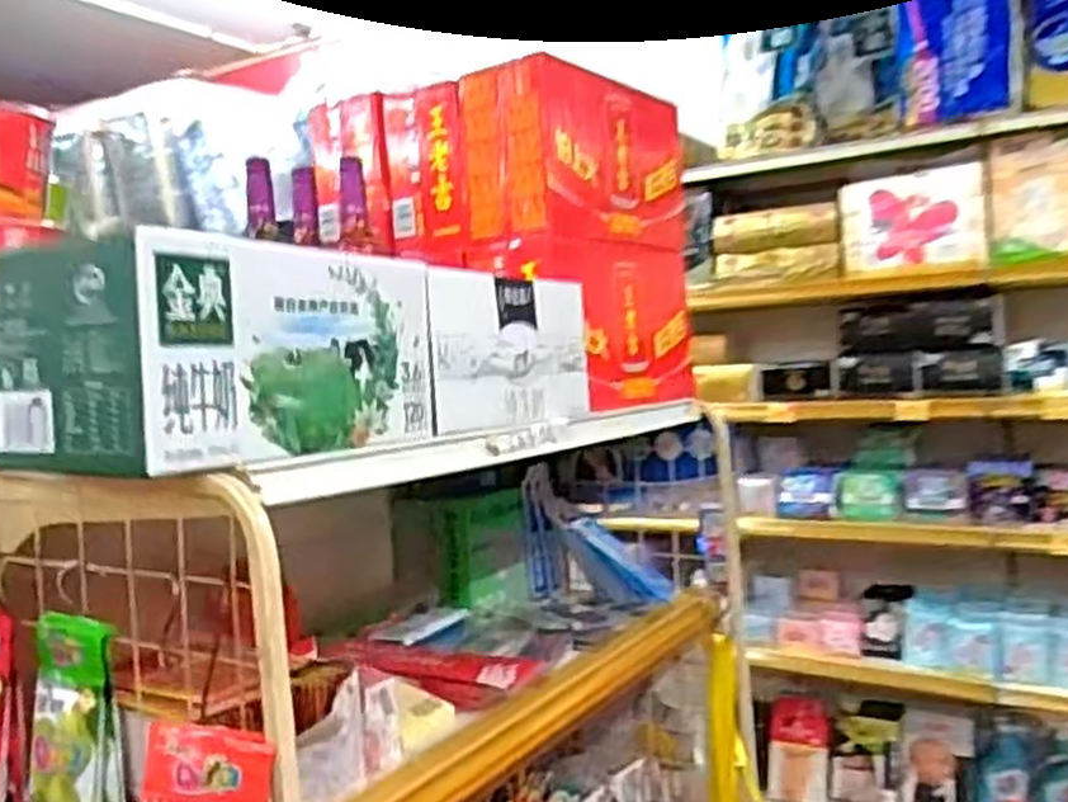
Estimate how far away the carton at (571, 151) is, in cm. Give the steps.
Edges: (464, 154), (683, 156)
True span ~ 27.6 cm
Span in the image = sqrt((683 - 464)**2 + (156 - 154)**2) = 219 px
Focal length ~ 950 px
Depth = focal length * true span / span in the image = 950 * 27.6 / 219 = 119.7 cm
